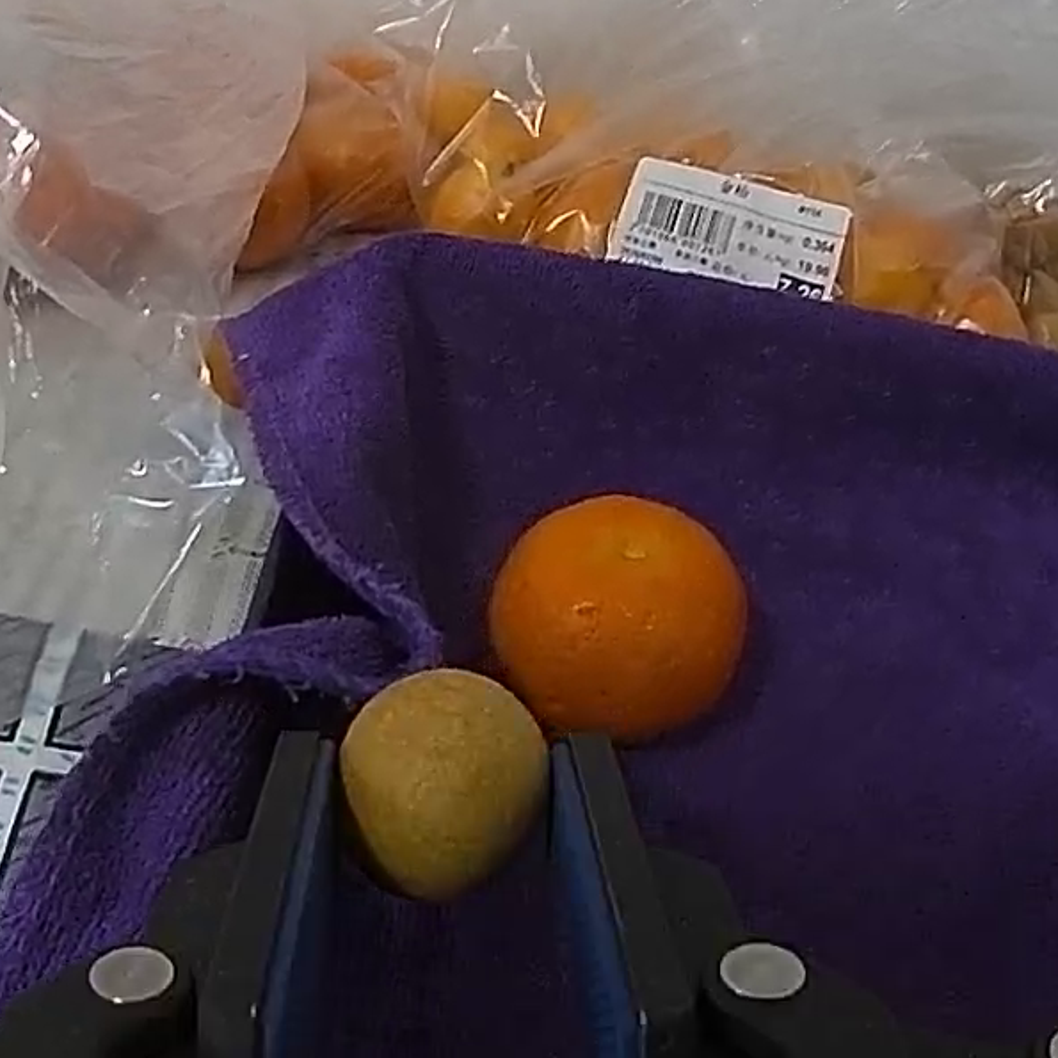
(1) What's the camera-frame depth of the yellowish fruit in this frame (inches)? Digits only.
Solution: 4.4
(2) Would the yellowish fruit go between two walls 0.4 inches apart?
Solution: no
